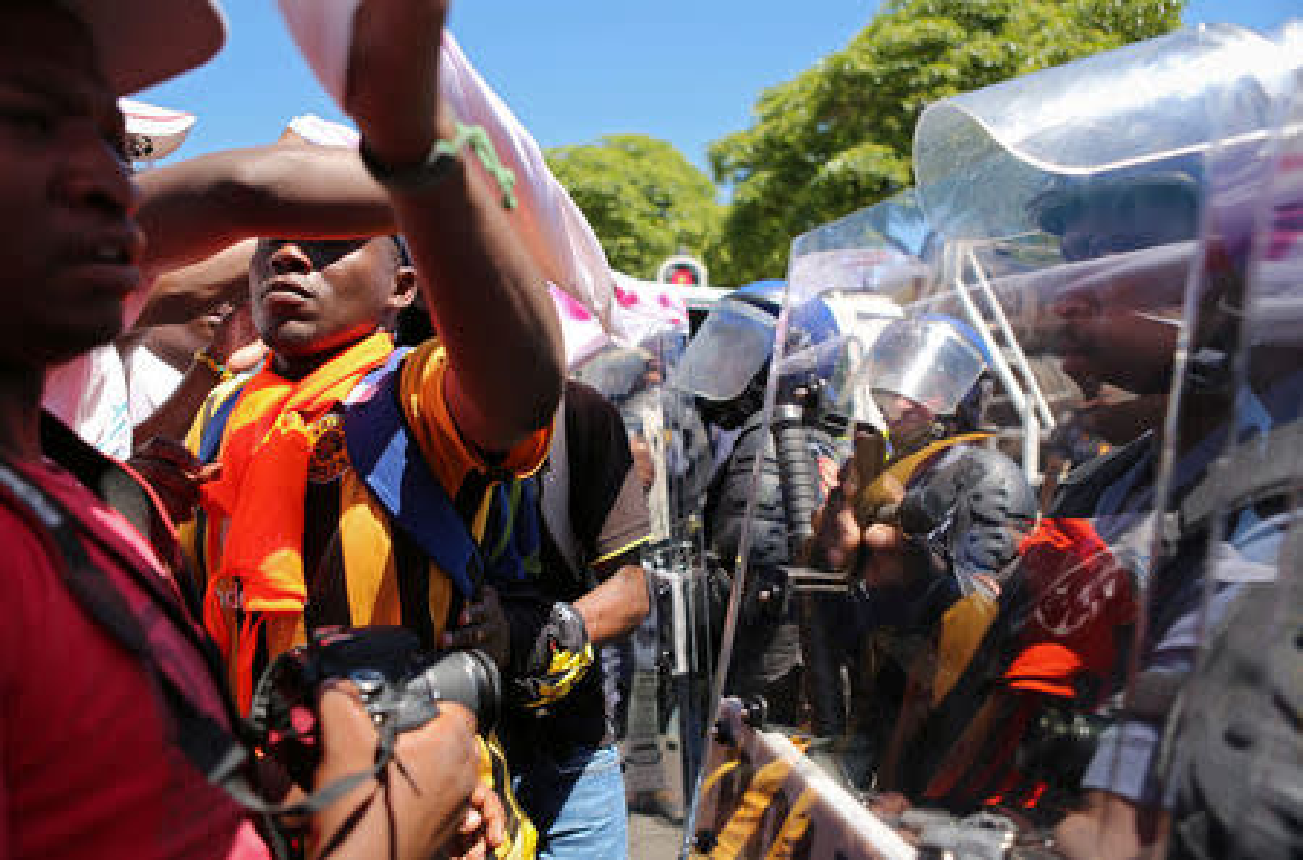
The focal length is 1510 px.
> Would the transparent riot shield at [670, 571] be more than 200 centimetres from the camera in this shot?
yes
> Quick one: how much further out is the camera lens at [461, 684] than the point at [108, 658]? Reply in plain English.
Around 20.5 centimetres, I think.
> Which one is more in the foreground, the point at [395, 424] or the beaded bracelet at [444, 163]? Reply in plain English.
The beaded bracelet at [444, 163] is nearer the lens.
